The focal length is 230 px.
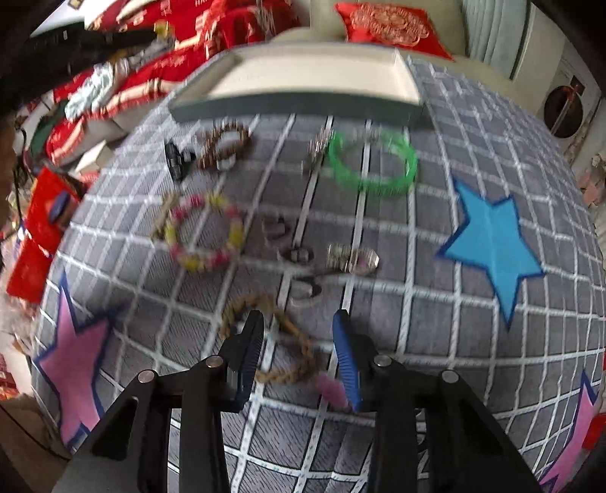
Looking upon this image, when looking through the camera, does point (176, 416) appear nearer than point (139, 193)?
Yes

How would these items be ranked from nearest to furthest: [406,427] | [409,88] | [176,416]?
1. [406,427]
2. [176,416]
3. [409,88]

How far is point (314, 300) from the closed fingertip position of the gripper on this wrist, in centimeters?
2.0

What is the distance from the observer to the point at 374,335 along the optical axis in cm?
13.0

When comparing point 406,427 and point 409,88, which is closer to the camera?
point 406,427

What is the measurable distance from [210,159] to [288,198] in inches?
3.57

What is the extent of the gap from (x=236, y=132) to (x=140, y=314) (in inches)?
7.76

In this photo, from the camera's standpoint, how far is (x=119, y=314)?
0.152 meters

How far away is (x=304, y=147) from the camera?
0.633 feet

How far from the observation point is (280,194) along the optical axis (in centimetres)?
17.5

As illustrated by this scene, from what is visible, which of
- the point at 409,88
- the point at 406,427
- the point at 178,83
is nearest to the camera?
the point at 406,427

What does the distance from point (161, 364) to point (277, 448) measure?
0.098 m

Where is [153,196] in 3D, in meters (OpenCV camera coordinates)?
(-0.143, -0.063, 0.195)

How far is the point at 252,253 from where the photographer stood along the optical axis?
0.159 meters

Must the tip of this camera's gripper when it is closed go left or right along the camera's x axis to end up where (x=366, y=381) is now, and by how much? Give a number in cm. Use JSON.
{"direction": "right", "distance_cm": 2.3}

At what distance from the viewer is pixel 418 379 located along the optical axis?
0.219 ft

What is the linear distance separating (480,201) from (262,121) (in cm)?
23.1

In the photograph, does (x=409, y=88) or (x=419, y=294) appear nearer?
(x=419, y=294)

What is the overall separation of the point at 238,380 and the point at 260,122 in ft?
0.782

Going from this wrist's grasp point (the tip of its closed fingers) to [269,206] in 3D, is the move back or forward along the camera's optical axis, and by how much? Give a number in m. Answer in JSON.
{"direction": "forward", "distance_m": 0.043}

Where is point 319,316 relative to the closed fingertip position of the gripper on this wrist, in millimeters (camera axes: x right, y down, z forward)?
(12, -1, 9)

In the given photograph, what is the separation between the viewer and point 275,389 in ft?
0.407

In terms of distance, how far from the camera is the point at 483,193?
15.9 cm

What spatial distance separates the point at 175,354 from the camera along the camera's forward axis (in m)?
0.136

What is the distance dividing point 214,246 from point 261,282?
0.047 metres

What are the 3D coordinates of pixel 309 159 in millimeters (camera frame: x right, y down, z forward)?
(11, -85, 186)

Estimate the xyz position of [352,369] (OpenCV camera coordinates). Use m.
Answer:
(0.020, 0.040, 0.076)
